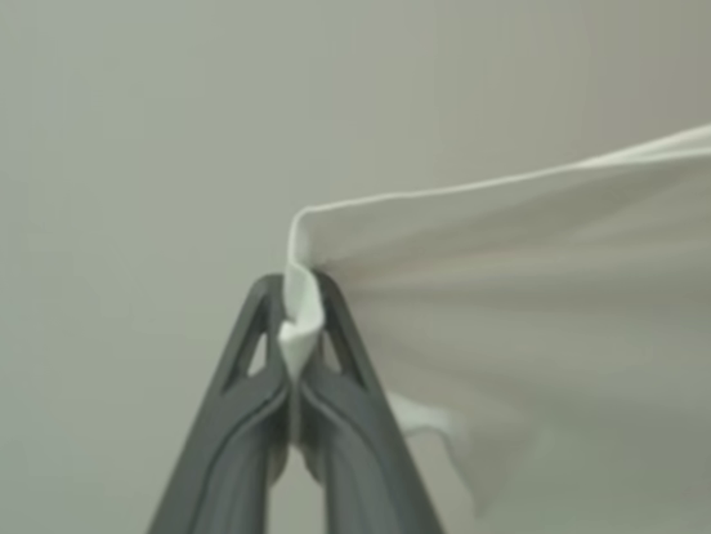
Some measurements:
- How far is it from point (x=265, y=143) over to the plain pale wall at (x=25, y=66)? Tell me briefly.
- About 14.5 cm, straight-line.
- what depth is the plain pale wall at (x=25, y=66) at
Tell me briefly.
- It's about 33.3 cm away.
- the depth at point (x=110, y=71)? Tell me briefly.
- It's 33.6 cm away.
- Would you say point (x=18, y=462) or point (x=665, y=53) is farther from the camera? Tell me briefly.
- That's point (x=665, y=53).
